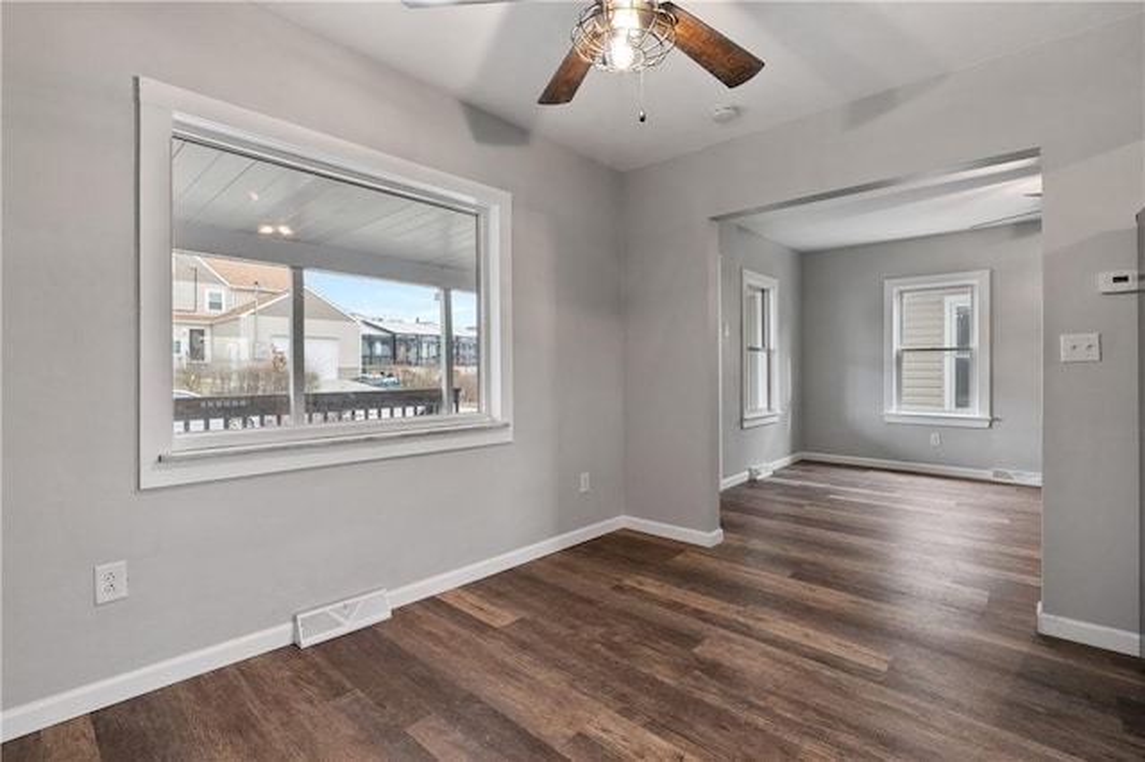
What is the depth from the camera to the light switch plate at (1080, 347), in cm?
229.5
